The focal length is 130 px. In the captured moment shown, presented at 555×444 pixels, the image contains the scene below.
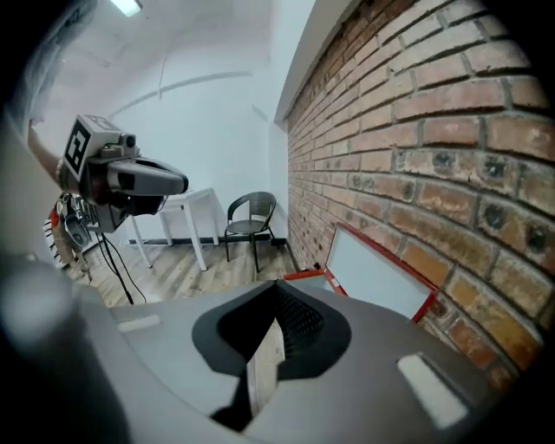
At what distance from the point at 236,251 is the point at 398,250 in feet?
5.12

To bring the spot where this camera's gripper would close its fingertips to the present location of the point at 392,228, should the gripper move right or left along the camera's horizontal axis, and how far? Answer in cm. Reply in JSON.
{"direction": "right", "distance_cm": 27.7}

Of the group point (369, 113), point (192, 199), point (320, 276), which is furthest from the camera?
point (192, 199)

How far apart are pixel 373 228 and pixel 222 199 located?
1.53 m

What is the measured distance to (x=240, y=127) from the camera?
1.25 m

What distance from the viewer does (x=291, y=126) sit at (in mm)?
1050

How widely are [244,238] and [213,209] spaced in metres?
0.55

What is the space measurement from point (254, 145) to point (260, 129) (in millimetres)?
189

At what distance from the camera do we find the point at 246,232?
1109 millimetres

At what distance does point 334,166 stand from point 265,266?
1.11 metres

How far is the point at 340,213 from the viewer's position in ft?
1.57

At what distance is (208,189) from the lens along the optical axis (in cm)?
137.2

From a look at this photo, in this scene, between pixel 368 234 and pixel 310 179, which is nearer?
pixel 368 234

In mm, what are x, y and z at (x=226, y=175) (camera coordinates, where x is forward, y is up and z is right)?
(1410, 488, -593)

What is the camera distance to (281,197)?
57.53 inches

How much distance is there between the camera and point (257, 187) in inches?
58.37

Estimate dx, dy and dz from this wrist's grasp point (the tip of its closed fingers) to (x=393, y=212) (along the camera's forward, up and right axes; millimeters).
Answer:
(142, 65, 275)

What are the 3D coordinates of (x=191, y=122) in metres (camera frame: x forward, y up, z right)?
(1.160, 1.113, -1.017)

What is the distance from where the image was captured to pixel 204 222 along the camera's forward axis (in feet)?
5.13

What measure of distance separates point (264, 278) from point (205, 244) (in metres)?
1.04

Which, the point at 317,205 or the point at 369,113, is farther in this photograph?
the point at 317,205

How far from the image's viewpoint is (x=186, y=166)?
52.04 inches

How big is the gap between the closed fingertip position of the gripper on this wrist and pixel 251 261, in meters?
1.34

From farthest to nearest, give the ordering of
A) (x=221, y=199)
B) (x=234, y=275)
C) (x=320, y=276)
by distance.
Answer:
(x=221, y=199), (x=234, y=275), (x=320, y=276)

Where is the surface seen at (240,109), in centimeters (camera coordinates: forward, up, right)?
(118.5, 120.6, -42.1)

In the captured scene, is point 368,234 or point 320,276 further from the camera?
point 320,276

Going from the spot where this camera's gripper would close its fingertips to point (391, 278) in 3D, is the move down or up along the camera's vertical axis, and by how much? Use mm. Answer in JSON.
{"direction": "down", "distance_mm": 91}
